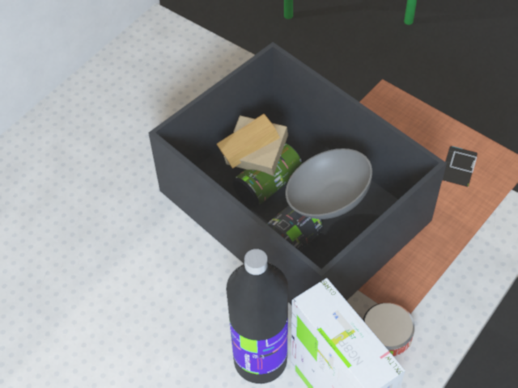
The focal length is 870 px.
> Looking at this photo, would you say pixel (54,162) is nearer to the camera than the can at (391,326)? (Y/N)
N
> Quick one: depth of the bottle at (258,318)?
approximately 1.20 metres
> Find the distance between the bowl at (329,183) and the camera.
approximately 1.51 metres
